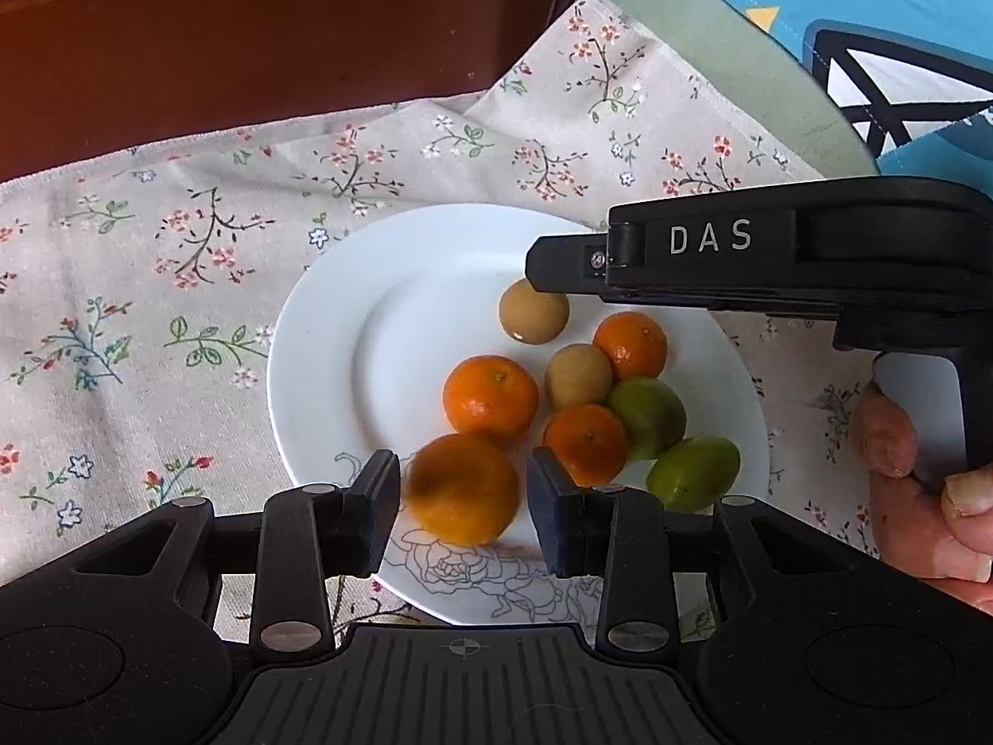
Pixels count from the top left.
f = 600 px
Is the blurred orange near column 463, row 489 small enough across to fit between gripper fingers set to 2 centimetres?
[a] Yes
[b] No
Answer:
b
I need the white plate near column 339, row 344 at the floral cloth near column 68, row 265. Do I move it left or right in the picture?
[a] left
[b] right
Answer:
a
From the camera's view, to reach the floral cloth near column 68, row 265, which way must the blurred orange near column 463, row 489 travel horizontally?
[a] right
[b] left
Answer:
b
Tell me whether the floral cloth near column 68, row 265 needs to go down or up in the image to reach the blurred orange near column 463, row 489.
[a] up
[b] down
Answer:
b
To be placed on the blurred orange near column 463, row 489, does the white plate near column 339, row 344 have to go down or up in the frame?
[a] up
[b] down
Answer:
b
